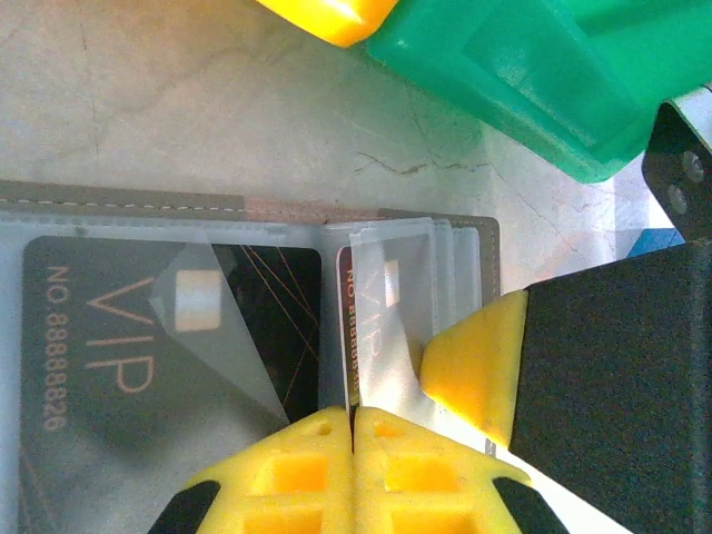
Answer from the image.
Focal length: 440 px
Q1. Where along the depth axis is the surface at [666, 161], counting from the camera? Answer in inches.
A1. 5.4 inches.

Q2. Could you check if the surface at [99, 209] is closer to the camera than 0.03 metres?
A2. No.

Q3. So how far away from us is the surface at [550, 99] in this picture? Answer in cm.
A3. 11.1 centimetres.

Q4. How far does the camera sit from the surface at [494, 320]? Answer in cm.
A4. 10.0 centimetres.

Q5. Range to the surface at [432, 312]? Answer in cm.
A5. 13.3 centimetres.

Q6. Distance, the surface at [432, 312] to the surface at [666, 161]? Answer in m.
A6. 0.088 metres.

